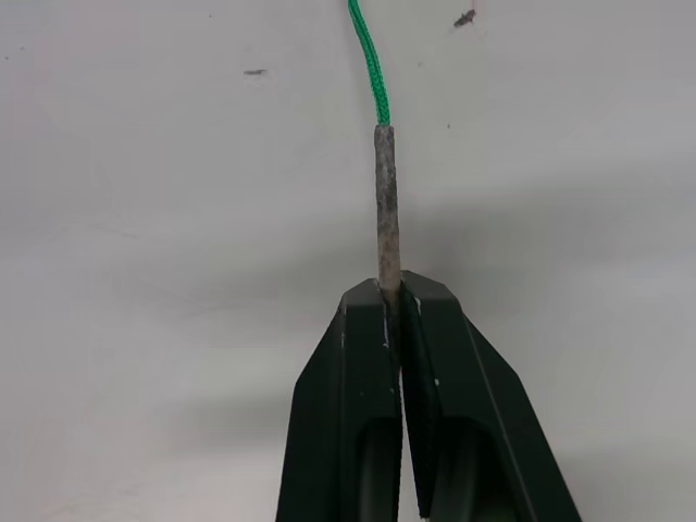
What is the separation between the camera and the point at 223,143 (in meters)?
0.117

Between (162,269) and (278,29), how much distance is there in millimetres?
74

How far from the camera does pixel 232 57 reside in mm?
118

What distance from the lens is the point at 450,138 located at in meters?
0.115

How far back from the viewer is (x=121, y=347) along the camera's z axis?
0.377 feet

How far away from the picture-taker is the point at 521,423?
61 mm

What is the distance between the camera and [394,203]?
3.82 inches

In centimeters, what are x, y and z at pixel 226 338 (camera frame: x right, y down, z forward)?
(-3.3, 2.2, 11.4)

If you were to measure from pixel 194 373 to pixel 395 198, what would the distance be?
71 millimetres

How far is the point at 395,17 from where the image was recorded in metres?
0.117

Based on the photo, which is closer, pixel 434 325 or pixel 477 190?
pixel 434 325

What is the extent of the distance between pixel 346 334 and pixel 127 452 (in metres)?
0.083

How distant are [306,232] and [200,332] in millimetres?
39

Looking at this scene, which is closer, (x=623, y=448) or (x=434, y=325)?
(x=434, y=325)

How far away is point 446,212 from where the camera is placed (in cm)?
11.3

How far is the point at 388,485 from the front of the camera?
0.206 feet

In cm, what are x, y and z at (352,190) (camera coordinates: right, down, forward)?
(0.1, -1.8, 11.4)

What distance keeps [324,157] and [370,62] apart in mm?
29

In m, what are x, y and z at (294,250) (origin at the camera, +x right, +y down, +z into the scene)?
(-0.015, -0.002, 0.114)

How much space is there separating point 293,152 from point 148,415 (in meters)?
0.081
